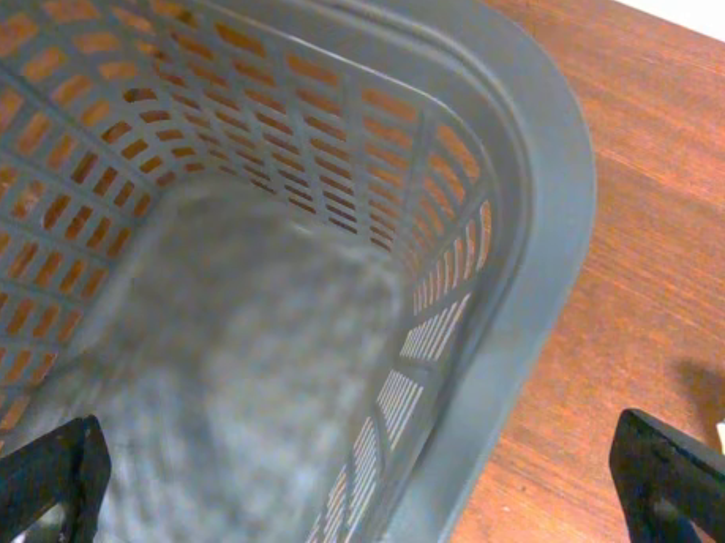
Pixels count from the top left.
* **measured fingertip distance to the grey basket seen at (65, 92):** 310 mm.
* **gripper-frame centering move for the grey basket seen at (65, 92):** 181 mm left; 28 mm up.
